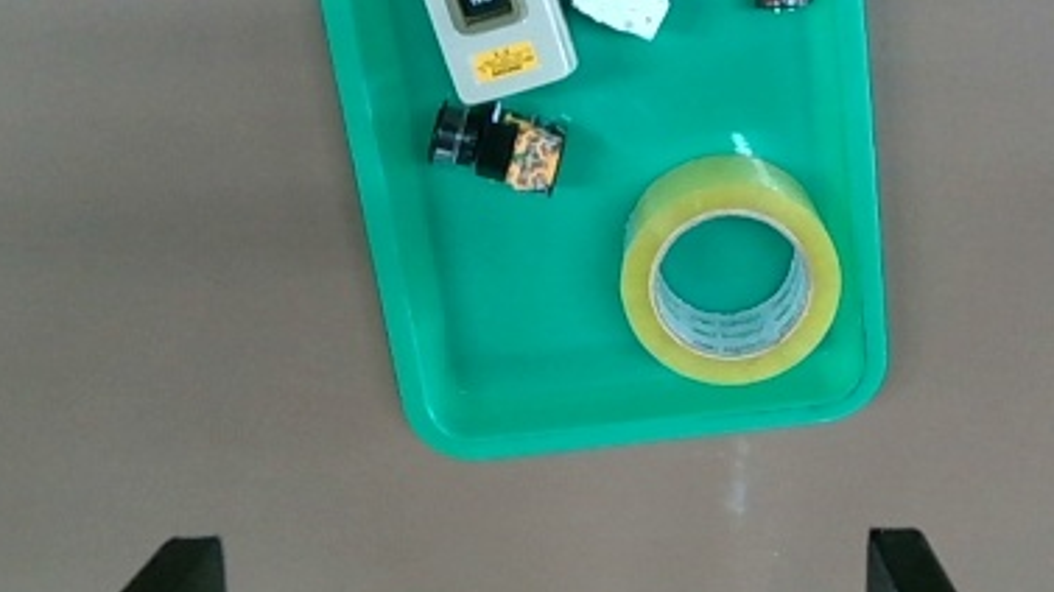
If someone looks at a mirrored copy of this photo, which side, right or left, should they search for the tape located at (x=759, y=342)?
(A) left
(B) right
A
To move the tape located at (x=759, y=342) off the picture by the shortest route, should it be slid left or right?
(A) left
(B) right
B
